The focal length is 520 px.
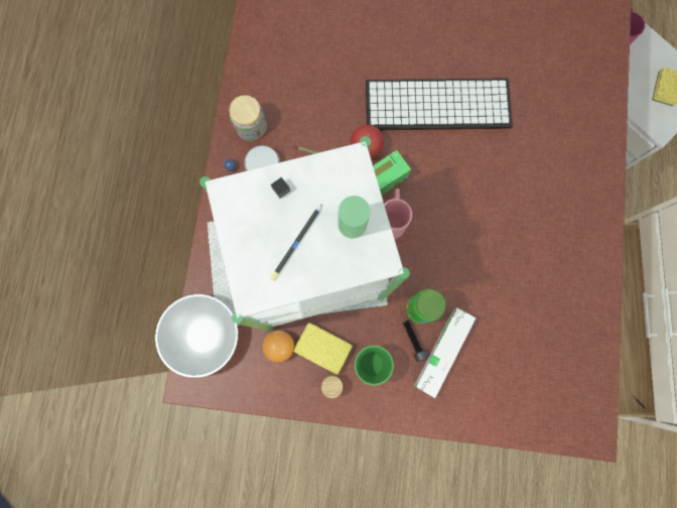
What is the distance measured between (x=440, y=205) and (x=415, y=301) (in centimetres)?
28.8

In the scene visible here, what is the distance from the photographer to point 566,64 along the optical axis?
1.31m

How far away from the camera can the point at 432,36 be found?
1.32 metres

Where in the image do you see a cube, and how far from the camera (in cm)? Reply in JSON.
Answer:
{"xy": [280, 187], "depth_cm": 80.3}

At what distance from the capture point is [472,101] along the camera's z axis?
4.184 ft

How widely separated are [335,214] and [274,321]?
44.2 centimetres

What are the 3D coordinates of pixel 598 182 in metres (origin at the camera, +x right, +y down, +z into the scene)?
(0.637, -0.174, 1.258)

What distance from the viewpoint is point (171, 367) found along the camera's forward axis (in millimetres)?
1119

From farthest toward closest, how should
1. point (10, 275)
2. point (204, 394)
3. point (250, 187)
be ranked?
point (204, 394), point (10, 275), point (250, 187)

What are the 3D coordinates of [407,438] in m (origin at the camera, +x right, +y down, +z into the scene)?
(0.273, 0.731, 2.039)

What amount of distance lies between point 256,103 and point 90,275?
24.48 inches

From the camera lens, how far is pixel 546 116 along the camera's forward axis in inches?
50.70

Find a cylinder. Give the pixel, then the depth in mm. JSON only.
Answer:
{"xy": [353, 217], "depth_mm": 734}

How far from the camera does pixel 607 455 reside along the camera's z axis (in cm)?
114.6

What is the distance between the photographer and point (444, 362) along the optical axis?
1.14m

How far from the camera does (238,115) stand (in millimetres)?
1177

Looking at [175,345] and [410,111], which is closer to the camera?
[175,345]

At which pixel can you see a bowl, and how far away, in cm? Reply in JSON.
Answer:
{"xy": [196, 336], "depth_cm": 118.1}

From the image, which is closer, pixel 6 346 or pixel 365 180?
pixel 365 180

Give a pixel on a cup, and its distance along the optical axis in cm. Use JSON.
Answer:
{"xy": [374, 365], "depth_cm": 117.3}

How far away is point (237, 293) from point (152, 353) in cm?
122.3
